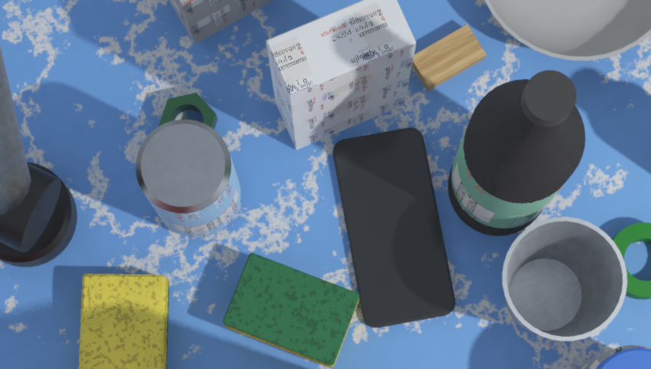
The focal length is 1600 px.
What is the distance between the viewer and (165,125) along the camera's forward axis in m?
1.106

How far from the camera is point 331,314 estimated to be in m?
1.169

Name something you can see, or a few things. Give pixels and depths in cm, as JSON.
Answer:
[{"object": "block", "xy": [447, 58], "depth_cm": 122.2}, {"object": "box", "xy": [341, 69], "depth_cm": 105.0}]

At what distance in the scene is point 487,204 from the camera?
1.101 metres

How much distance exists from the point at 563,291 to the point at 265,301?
0.224 metres

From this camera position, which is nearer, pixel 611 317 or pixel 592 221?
pixel 611 317

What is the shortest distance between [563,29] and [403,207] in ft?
0.611

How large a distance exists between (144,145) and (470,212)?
0.242 metres

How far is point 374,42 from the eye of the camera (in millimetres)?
1053

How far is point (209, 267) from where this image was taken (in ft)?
3.971

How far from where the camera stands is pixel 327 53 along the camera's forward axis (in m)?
1.052

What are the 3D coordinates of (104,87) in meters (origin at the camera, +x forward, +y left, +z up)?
(1.235, 0.170, 0.075)

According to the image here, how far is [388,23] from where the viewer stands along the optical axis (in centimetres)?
105.5

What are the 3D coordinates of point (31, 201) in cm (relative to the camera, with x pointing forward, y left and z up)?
(109.1, 20.0, -1.1)

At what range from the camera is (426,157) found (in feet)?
3.992

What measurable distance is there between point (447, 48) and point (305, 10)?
115mm

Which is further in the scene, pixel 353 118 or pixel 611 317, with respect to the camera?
pixel 353 118
